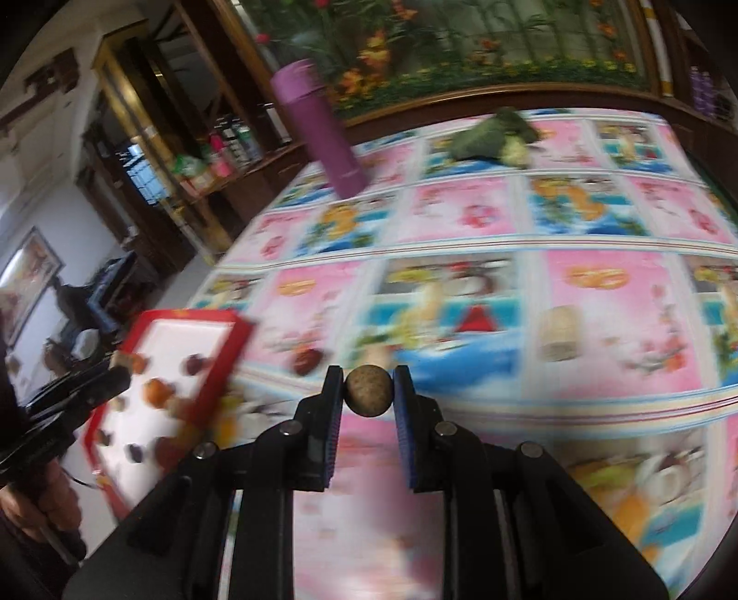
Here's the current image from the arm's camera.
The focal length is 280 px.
1. camera to the surface at (387,170) longer than camera to the surface at (506,374)? Write 1 for yes and 0 for no.
1
2. Which one is closer up, the surface at (157,159) or the surface at (429,149)?
the surface at (429,149)
3. Guess how far the surface at (454,414) is from the lens. Report lengths in centimeters.
15.2 centimeters
4. Find out if the surface at (586,266) is farther than 11 centimeters from the camera
Write 1 for yes and 0 for no.
1
5. The surface at (147,203): less than 500 centimeters from camera? Write 1 for yes and 0 for no.
1
